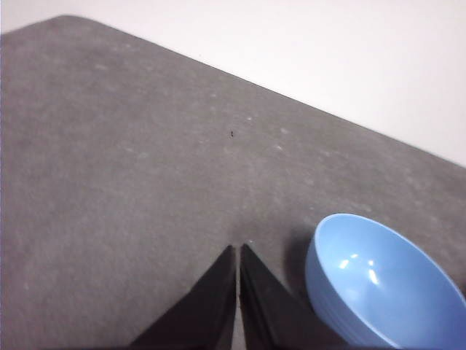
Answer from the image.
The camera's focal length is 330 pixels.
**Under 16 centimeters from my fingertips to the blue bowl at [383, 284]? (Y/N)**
N

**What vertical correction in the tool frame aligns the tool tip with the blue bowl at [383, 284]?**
down by 13.1 centimeters

